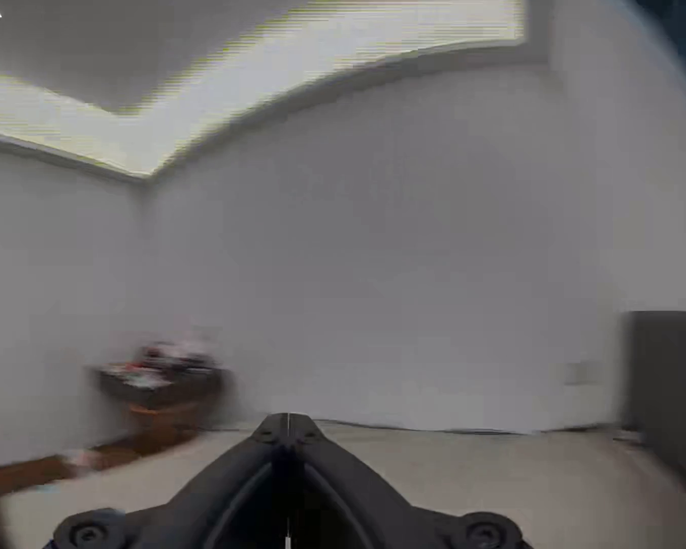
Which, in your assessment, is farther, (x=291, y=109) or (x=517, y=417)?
(x=291, y=109)

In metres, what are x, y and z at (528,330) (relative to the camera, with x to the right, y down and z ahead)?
(0.831, 0.222, 1.115)

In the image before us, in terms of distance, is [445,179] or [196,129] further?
[196,129]

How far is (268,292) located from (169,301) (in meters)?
0.973

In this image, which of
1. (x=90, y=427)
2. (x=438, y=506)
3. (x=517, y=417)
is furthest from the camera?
(x=90, y=427)

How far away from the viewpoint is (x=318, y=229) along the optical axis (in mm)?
1640

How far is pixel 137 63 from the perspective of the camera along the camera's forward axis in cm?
114.4

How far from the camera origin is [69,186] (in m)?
1.457

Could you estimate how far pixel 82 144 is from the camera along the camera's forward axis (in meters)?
1.477

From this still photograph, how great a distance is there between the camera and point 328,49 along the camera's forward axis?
132.0cm

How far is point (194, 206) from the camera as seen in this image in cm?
202.7

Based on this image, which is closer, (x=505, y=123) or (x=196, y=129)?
(x=505, y=123)

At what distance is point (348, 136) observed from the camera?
1.600 metres

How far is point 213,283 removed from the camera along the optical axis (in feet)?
6.314

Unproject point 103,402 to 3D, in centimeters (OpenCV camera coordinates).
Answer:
(-171.4, 92.9, 144.8)

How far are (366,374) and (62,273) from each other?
85.64 inches

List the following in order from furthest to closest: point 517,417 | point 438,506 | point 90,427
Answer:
point 90,427
point 517,417
point 438,506

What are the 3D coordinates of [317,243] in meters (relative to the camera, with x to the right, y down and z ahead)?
(-0.141, -0.177, 1.635)

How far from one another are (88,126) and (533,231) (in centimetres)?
285.2

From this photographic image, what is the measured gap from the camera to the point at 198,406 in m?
1.366

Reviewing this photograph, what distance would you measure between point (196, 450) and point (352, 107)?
207.4cm

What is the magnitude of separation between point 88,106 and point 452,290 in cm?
252.4

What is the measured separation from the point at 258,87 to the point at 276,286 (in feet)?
4.244
